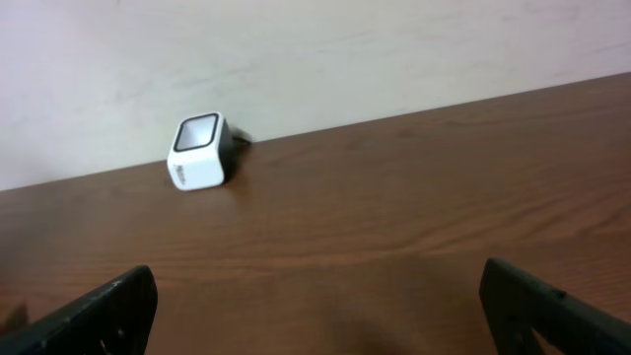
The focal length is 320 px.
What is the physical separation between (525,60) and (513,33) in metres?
0.054

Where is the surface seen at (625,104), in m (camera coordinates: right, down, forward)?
(0.435, -0.100, 0.441)

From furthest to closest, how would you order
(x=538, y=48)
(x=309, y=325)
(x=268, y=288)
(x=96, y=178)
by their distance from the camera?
(x=96, y=178) → (x=538, y=48) → (x=268, y=288) → (x=309, y=325)

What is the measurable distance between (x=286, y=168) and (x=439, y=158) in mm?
227

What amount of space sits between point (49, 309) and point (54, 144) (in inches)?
17.41

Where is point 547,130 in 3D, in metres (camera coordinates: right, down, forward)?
(0.319, -0.062, 0.430)

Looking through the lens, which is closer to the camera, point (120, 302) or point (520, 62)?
point (120, 302)

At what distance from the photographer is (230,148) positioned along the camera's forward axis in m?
0.569

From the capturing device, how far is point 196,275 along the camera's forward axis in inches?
13.65

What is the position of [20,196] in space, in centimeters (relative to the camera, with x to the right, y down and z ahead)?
(-62.1, 4.4, 67.3)

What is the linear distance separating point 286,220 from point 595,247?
0.299 metres

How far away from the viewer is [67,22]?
1.743 ft

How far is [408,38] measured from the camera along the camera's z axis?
511mm

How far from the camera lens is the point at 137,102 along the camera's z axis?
23.46 inches

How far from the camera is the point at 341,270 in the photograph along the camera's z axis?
307 millimetres

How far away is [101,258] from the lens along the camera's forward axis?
1.364ft

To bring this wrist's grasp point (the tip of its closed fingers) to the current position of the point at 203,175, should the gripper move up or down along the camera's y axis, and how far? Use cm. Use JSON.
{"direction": "up", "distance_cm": 3.7}

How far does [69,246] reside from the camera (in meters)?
0.460

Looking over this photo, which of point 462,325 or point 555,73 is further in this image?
point 555,73

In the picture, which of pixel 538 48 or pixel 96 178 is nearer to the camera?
pixel 538 48

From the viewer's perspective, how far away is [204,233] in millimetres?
411

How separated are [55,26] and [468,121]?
70.0 centimetres

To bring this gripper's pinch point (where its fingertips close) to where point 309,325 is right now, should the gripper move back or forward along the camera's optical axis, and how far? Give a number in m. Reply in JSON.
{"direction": "forward", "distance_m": 0.170}

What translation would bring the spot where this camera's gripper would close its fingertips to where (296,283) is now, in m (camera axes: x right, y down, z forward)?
(-0.016, 0.068, 0.212)

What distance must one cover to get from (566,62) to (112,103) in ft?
2.616

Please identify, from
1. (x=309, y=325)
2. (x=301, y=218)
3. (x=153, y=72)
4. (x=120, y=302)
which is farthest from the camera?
(x=153, y=72)

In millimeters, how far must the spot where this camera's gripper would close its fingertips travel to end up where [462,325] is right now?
196
